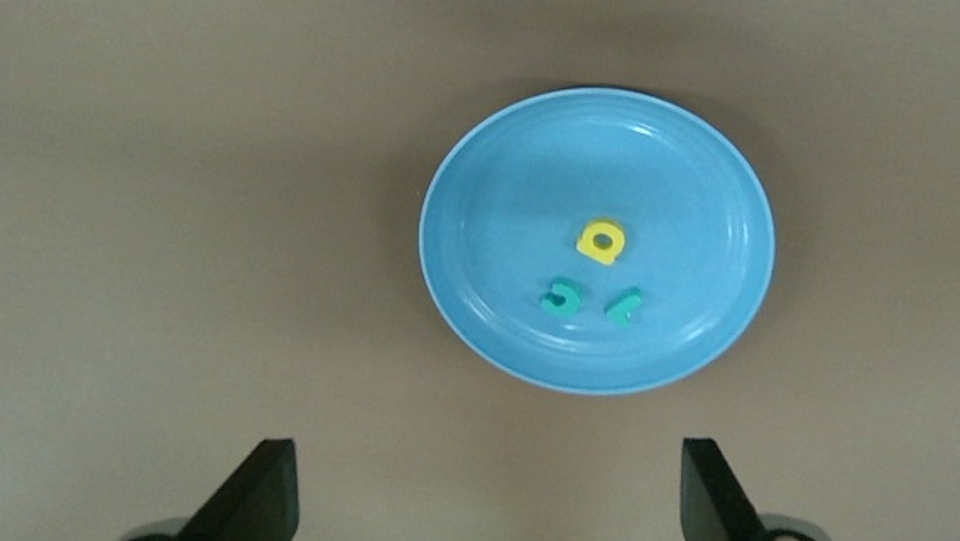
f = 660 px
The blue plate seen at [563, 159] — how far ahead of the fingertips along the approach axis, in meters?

0.207 m.

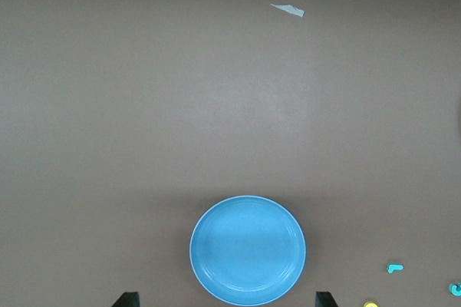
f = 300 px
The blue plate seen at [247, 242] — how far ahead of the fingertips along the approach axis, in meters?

0.356 m.

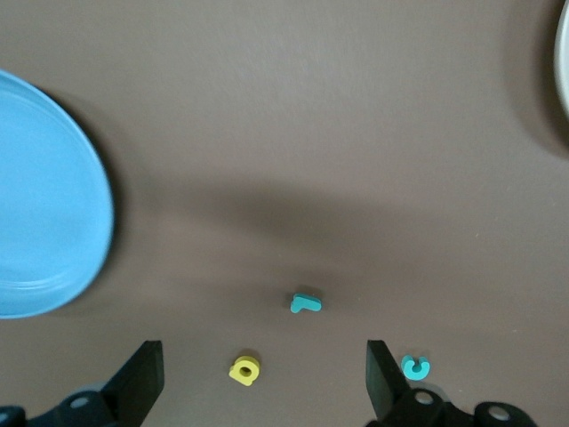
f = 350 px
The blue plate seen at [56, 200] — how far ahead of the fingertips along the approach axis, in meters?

0.125 m.

